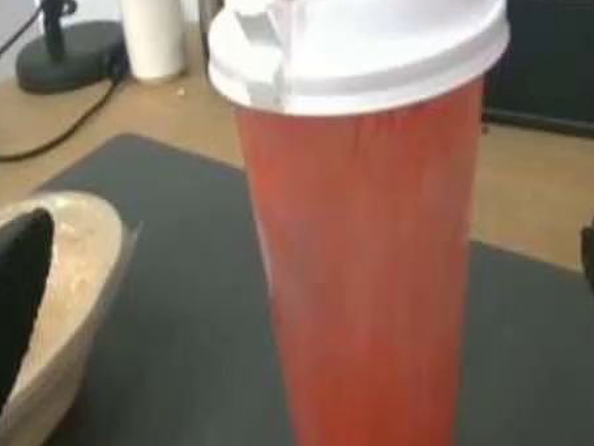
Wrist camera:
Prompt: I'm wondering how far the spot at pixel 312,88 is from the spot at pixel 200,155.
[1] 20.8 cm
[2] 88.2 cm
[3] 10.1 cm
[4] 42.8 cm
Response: 4

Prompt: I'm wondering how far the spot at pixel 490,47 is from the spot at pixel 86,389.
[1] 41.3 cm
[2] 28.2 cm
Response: 2

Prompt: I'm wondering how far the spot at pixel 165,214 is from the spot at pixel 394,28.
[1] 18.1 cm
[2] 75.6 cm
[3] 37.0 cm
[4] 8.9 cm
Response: 3

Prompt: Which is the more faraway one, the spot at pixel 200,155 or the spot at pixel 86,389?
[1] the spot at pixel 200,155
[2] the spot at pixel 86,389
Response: 1

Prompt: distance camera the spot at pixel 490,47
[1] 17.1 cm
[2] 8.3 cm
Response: 1

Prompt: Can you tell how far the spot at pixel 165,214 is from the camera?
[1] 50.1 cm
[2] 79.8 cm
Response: 1

